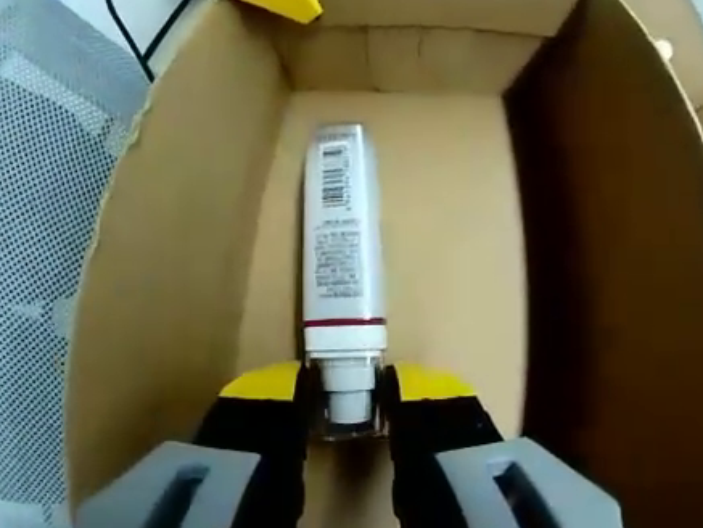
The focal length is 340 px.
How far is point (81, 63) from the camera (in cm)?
16.2
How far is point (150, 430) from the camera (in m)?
0.07
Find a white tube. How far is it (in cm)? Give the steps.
Location: (341, 251)
Endpoints: (303, 281), (383, 281)
Span in the image = 383 - 303 = 80 px
Actual span ≈ 2.7 cm
Distance from the camera = focal length × actual span / span in the image = 340 × 2.7 / 80 = 11.5 cm
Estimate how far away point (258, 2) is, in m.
0.10
